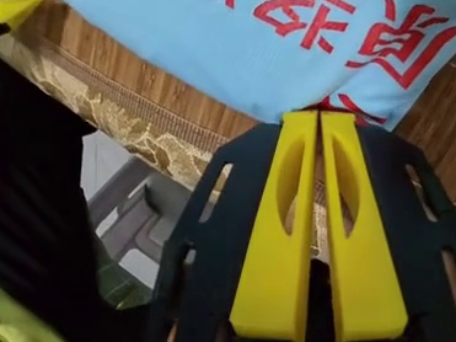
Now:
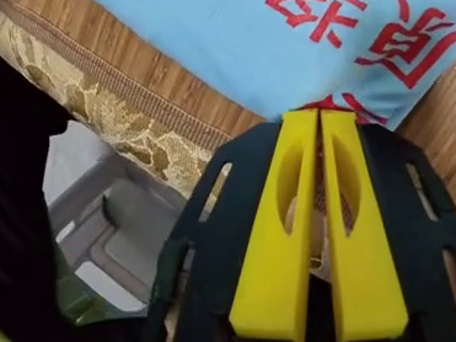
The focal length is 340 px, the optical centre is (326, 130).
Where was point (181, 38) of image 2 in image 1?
[169, 49]
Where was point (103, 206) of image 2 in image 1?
[146, 195]
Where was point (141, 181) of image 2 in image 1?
hidden
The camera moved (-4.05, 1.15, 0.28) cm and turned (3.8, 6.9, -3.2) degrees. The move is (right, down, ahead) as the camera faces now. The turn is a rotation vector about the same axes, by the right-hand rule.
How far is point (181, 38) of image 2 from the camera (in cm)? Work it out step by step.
Same point in image 1: (169, 49)
Lens distortion: too large to triangulate
Depth ≈ 22.1 cm
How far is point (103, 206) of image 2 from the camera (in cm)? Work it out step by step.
Same point in image 1: (146, 195)
Lens distortion: too large to triangulate
Depth ≈ 121.6 cm
